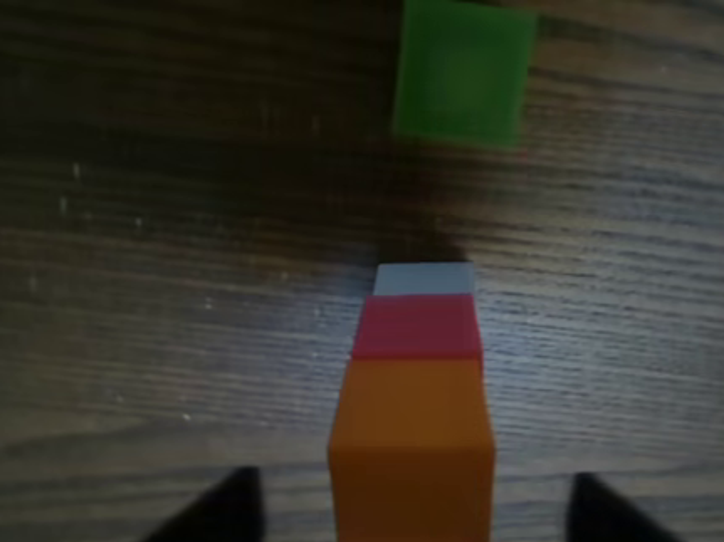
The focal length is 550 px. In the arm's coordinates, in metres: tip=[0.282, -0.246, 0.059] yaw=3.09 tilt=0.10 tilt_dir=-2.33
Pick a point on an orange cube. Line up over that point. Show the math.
Orange cube: at (410, 437)
Spot straight below the gripper: (409, 504)
Offset right in the picture ≈ 0.000 m
Offset up in the picture ≈ 0.017 m
Picture right, in the arm's axes = (cos(yaw), sin(yaw)) = (cos(3.09), sin(3.09)) = (-0.999, 0.052)
Picture up, in the arm's axes = (-sin(yaw), cos(yaw)) = (-0.052, -0.999)
Move = offset right × picture right + offset up × picture up = 0.000 × (-0.999, 0.052) + 0.017 × (-0.052, -0.999) = (-0.001, -0.017) m
Target = tip + move = (0.282, -0.246) + (-0.001, -0.017) = (0.281, -0.263) m
Length of the move = √((-0.001)² + (-0.017)²) = 0.017 m
Lined up before the move (within 0.02 m)? 0.017 < 0.02, so yes
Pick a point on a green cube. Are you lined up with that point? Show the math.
Green cube: at (466, 41)
Spot straight below the gripper: (409, 504)
Offset right in the picture ≈ 0.011 m
Offset up in the picture ≈ 0.077 m
Picture right, in the arm's axes = (cos(yaw), sin(yaw)) = (cos(3.09), sin(3.09)) = (-0.999, 0.052)
Picture up, in the arm's axes = (-sin(yaw), cos(yaw)) = (-0.052, -0.999)
Move = offset right × picture right + offset up × picture up = 0.011 × (-0.999, 0.052) + 0.077 × (-0.052, -0.999) = (-0.015, -0.076) m
Target = tip + move = (0.282, -0.246) + (-0.015, -0.076) = (0.267, -0.322) m
Length of the move = √((-0.015)² + (-0.076)²) = 0.077 m
Lined up (within 0.02 m)? 0.077 ≥ 0.02, so no
